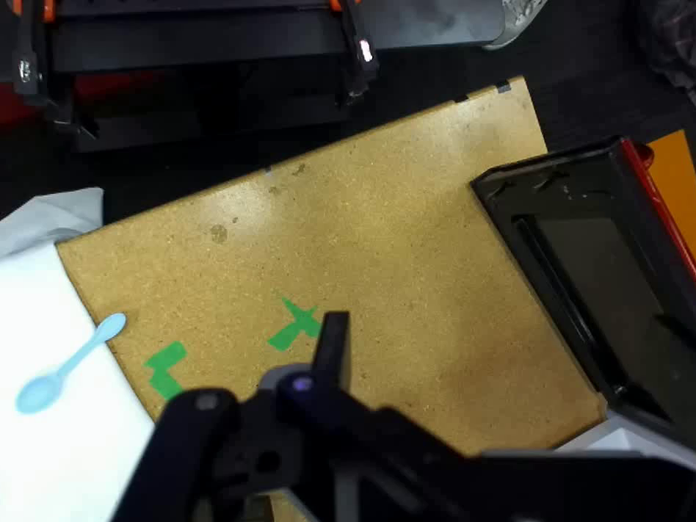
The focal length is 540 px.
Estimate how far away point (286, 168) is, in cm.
64.1
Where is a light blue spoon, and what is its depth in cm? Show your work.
Position in the image: (38, 395)
Endpoints: (21, 412), (120, 313)
Size in pixels = √((120 - 21)² + (412 - 313)²) = 140 px
True size ≈ 14.4 cm
Distance from the camera = focal length × true size / size in pixels = 540 × 14.4 / 140 = 55.5 cm
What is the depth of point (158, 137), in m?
1.142
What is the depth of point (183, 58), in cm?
50.6
